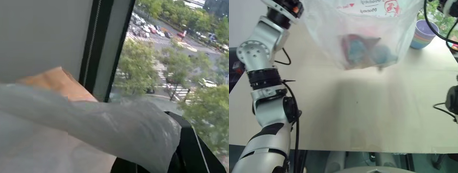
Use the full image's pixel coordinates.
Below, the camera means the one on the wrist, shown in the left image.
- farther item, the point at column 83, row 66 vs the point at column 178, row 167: The point at column 83, row 66.
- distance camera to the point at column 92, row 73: 33.2in.
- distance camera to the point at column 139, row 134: 2.5in.
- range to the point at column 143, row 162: 2.4in.
